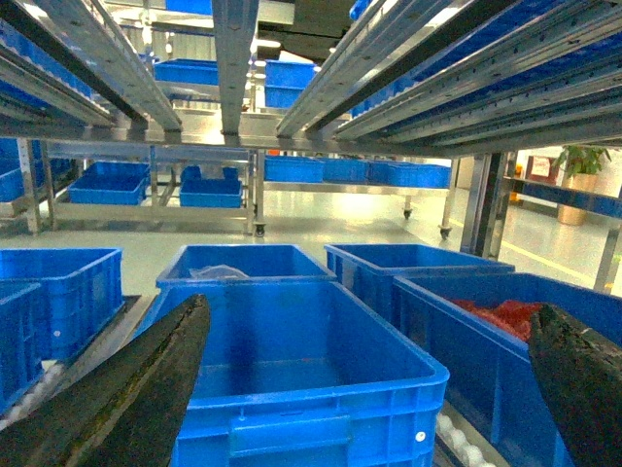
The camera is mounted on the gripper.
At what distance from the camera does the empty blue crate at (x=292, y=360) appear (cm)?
75.2 cm
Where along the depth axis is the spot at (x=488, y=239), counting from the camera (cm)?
113.0 cm
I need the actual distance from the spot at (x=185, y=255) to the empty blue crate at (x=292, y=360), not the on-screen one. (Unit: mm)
469 mm
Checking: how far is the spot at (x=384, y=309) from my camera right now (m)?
0.853 m
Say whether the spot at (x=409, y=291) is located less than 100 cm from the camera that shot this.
yes
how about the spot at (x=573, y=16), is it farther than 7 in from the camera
yes
